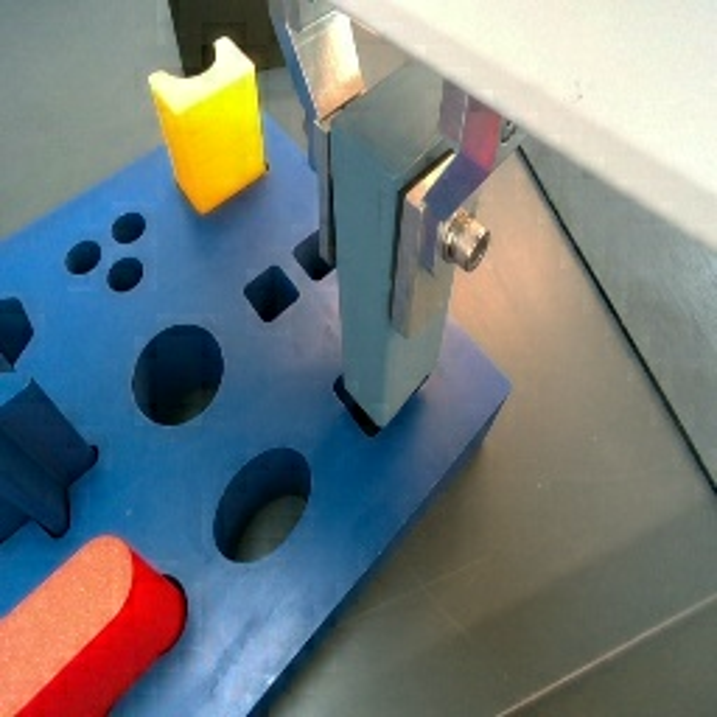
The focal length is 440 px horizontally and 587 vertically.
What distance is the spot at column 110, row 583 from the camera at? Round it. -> 13 cm
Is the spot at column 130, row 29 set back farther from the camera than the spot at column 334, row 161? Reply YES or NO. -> YES
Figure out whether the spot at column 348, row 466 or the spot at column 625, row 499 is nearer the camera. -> the spot at column 348, row 466
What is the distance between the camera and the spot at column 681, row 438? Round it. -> 27 cm
